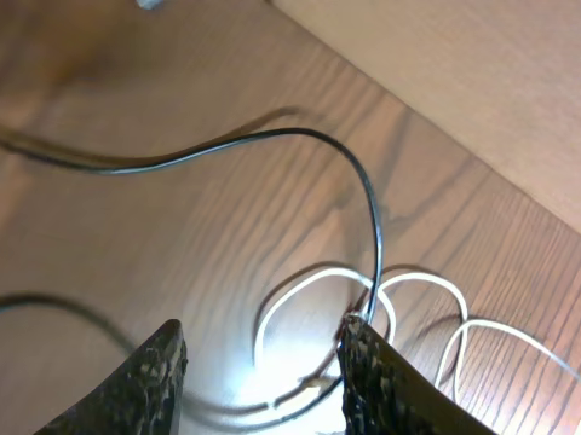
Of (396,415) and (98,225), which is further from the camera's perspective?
(98,225)

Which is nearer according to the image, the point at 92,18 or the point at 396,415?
the point at 396,415

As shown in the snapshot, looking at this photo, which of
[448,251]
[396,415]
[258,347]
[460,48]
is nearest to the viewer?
[396,415]

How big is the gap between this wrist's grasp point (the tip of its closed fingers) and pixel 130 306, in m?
0.173

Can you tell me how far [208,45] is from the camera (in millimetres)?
247

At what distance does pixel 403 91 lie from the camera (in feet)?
0.902

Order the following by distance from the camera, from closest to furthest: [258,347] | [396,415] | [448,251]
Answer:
[396,415] → [258,347] → [448,251]

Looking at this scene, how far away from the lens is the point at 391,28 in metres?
0.223

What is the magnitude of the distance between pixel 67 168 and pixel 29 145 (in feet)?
0.082

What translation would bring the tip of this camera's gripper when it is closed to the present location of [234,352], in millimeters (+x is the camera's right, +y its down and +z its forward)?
(-29, 55, 164)

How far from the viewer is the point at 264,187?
261mm

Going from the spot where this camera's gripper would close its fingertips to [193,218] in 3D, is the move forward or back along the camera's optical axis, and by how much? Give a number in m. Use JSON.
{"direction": "forward", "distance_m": 0.154}

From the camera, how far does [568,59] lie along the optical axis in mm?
184

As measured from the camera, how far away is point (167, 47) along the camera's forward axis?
0.240 m

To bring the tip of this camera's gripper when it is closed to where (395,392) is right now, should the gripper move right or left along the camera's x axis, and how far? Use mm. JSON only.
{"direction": "right", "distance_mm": 26}

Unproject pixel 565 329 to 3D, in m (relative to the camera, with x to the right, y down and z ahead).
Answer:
(0.220, 0.090, 0.334)

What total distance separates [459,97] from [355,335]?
0.681 feet

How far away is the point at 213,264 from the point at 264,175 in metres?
0.067

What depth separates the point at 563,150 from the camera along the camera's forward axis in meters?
0.247

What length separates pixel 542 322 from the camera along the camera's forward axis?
1.073 ft

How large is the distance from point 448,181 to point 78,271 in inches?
10.30

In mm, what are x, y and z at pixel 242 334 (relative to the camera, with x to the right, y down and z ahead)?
(-32, 78, 260)

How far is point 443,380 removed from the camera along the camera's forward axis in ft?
0.998

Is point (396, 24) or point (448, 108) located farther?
point (448, 108)

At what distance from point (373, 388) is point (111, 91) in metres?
0.227

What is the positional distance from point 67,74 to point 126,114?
0.135 feet

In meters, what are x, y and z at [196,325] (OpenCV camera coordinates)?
(-0.061, 0.070, 0.251)
